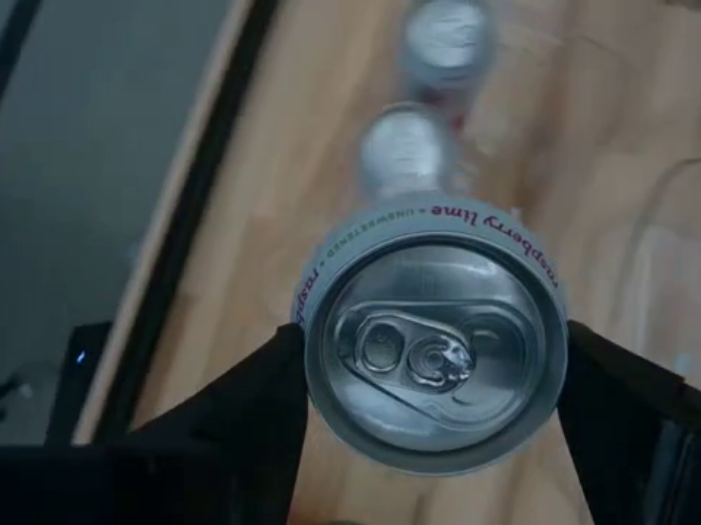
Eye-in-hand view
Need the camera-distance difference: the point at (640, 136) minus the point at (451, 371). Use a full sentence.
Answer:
Measured from the camera, the point at (640, 136) sits behind the point at (451, 371) by 300 millimeters.
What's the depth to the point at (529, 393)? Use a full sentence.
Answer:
The camera is separated from the point at (529, 393) by 92 millimeters.
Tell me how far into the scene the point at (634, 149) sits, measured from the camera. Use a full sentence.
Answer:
The camera sees the point at (634, 149) at a depth of 390 millimeters.
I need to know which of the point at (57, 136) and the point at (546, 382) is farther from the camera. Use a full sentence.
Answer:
As for the point at (57, 136) and the point at (546, 382), the farther away is the point at (57, 136).
